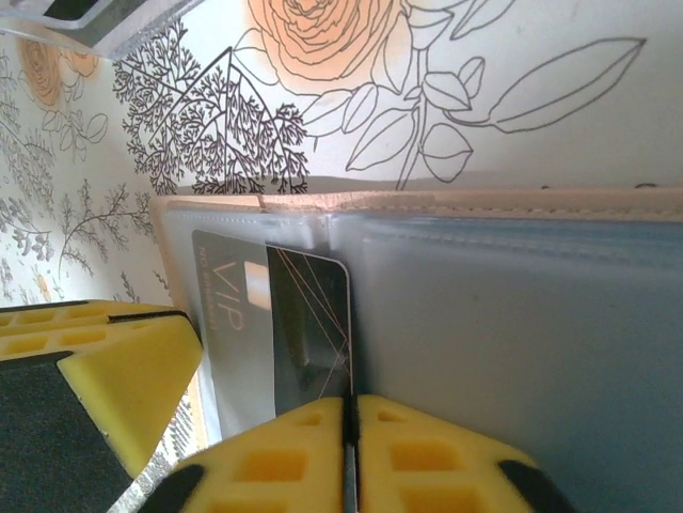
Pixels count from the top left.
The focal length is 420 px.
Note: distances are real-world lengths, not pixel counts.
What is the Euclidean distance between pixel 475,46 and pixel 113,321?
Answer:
11.6 centimeters
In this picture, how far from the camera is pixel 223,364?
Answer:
12.6 centimeters
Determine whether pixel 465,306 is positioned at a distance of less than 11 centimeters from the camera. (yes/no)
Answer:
yes
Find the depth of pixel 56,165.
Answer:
18.2 centimeters
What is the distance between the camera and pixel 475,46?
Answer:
6.4 centimeters
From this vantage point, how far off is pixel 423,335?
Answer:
7.7 centimeters
